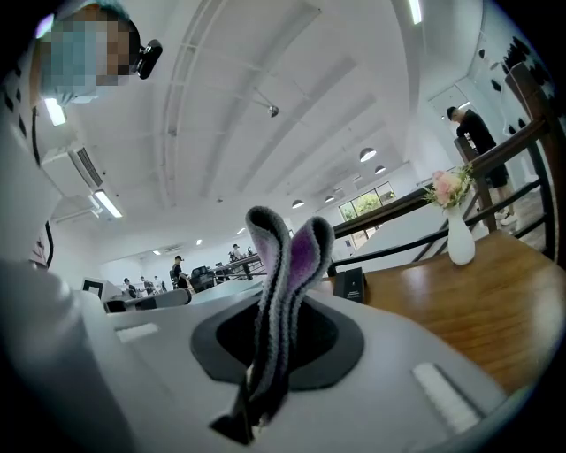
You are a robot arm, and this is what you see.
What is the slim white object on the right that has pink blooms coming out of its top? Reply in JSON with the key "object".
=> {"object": "vase"}
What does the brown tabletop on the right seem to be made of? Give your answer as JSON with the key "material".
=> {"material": "wood"}
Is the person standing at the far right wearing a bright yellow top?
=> No, that person's top is black.
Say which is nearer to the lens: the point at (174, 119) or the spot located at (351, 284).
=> the spot located at (351, 284)
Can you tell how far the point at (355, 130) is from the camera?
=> approximately 385 centimetres
